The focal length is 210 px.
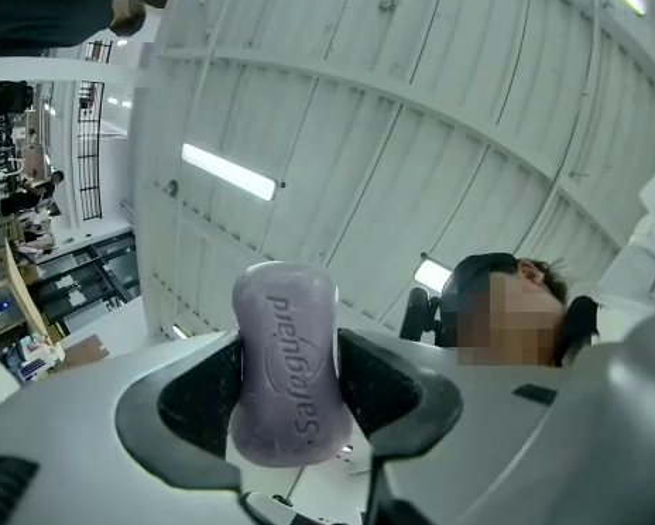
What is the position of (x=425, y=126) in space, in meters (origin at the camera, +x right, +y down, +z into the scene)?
(0.773, -0.976, 1.351)

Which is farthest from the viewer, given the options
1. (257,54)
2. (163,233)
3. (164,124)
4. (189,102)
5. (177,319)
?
(177,319)

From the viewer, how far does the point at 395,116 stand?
1.369m

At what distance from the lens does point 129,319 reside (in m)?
3.928

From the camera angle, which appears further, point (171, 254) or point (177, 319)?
point (177, 319)

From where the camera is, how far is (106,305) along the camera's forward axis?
13.239 ft

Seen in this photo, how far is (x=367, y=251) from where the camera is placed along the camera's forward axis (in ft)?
6.280

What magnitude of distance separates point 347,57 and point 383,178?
1.041 metres

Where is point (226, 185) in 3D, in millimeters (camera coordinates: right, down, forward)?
(-1095, -829, 2039)

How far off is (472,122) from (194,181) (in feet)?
9.296

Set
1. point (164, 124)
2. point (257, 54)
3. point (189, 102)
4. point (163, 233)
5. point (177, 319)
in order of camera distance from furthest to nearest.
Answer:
point (177, 319) → point (163, 233) → point (164, 124) → point (189, 102) → point (257, 54)

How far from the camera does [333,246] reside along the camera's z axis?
6.477ft

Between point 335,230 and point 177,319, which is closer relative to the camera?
point 335,230

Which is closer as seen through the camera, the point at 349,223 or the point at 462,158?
the point at 462,158

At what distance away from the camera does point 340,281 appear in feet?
6.975

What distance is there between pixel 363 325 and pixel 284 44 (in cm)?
280.0

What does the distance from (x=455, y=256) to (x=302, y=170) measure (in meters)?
1.499

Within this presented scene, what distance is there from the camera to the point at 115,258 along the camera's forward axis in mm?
4978

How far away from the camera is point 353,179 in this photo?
166.6cm

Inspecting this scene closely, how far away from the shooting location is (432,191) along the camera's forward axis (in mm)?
1549

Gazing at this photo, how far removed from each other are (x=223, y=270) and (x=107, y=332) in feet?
13.581

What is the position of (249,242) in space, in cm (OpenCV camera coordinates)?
(-87.2, -21.6, 225.8)

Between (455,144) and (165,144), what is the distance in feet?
10.794
